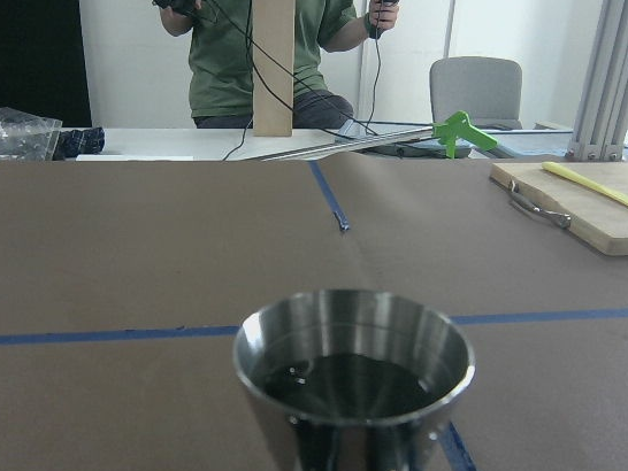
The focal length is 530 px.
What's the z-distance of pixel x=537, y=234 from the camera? 0.498 m.
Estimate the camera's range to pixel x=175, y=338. 0.325 m.
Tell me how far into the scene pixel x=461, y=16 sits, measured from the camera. 2.534 m.
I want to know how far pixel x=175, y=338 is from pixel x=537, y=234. 0.345 m.
